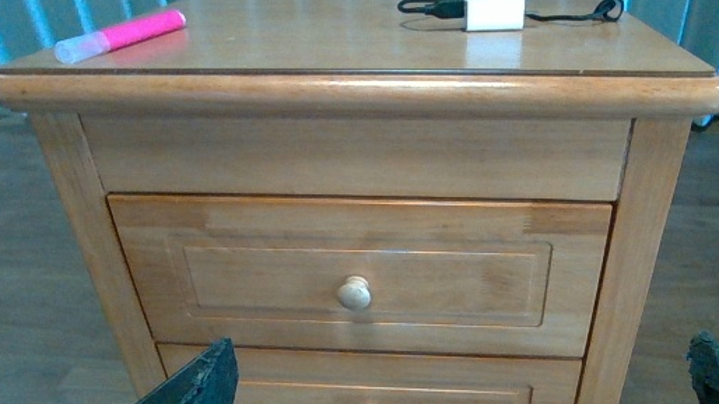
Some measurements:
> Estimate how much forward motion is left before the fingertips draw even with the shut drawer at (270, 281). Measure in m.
Around 0.287 metres
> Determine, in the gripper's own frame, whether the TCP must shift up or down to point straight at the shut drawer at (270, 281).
Down
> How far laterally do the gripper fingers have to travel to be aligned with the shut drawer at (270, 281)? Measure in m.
0.120 metres to the left
